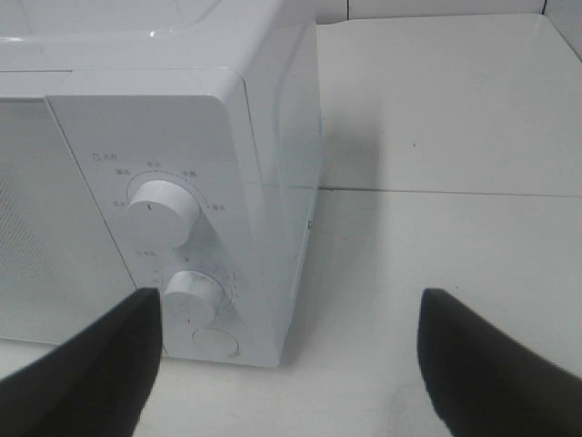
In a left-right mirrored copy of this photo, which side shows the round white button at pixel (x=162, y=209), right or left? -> Right
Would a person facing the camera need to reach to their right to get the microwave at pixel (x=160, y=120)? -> Yes
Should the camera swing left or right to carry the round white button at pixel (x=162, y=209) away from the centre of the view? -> Right
